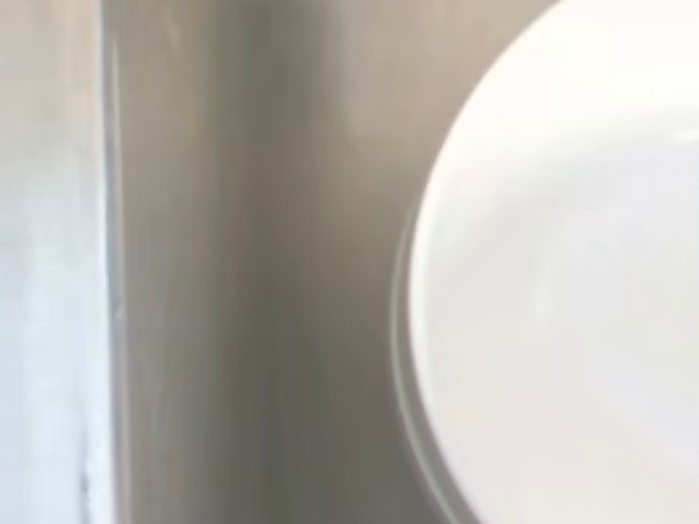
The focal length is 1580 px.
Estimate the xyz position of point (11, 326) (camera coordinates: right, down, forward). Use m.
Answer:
(-0.049, 0.009, 0.232)

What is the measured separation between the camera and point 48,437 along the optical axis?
0.231m

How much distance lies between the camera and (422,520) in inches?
16.80

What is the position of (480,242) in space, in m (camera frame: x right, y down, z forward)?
(0.027, -0.004, 0.326)

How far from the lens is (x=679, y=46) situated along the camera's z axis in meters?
0.324

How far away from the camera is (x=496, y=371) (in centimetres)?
32.8

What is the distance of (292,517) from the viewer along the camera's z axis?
42.4 centimetres

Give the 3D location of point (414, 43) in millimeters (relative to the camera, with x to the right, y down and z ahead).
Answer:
(18, -60, 438)

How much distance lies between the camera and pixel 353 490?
42.8cm

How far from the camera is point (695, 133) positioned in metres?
0.334

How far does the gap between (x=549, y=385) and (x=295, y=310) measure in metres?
0.114

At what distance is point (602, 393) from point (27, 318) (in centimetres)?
14.5

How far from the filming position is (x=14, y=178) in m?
0.234

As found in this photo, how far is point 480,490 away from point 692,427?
0.050 meters

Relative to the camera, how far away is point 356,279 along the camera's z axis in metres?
0.433
